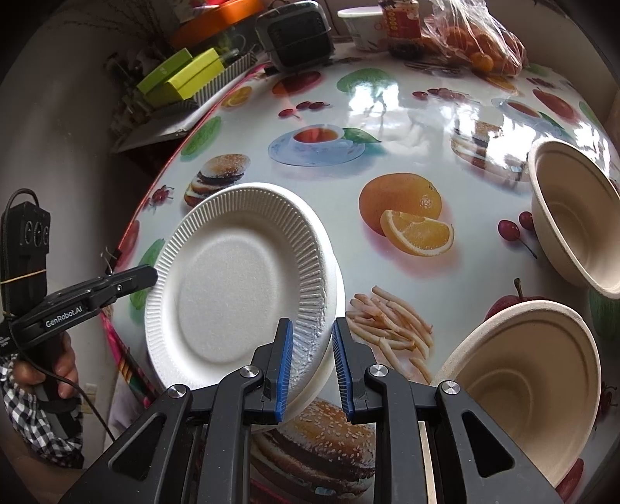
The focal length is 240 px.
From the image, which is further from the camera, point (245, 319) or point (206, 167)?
point (206, 167)

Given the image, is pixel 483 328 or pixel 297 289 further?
pixel 297 289

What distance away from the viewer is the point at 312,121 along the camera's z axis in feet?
0.795

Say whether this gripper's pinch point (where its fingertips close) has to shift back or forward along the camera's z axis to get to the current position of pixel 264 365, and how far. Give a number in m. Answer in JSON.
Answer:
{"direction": "back", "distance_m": 0.042}

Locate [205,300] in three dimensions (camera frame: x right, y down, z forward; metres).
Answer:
(-0.079, 0.028, 0.169)

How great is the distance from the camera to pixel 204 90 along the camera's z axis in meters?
0.399

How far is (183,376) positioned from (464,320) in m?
0.204

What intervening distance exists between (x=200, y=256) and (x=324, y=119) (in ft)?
0.654

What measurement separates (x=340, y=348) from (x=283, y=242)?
81 millimetres

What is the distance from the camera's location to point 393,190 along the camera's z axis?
175 mm

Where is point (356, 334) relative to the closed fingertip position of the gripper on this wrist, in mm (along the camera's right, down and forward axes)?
(29, 8, 16)

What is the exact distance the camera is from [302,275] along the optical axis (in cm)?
13.9

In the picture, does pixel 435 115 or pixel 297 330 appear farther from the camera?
pixel 435 115

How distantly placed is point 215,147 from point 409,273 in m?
0.299

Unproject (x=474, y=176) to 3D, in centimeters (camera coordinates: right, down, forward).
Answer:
(14.0, -7.4, 15.6)

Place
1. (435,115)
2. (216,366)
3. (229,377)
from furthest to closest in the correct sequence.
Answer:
1. (435,115)
2. (216,366)
3. (229,377)

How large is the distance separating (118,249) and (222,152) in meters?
0.234

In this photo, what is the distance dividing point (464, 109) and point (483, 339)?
0.253 m

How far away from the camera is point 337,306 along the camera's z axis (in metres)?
0.127

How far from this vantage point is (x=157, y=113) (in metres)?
0.516

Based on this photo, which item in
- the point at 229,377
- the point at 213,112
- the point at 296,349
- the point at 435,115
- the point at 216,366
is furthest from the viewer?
the point at 213,112

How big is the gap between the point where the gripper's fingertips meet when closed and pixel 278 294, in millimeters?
32

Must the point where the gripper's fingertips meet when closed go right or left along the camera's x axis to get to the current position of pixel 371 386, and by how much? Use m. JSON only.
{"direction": "right", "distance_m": 0.021}

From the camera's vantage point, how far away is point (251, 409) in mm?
66

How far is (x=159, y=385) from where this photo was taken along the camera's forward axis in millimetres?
179

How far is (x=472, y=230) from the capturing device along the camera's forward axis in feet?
0.469

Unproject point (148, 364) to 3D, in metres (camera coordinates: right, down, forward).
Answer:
(-0.168, 0.106, 0.193)
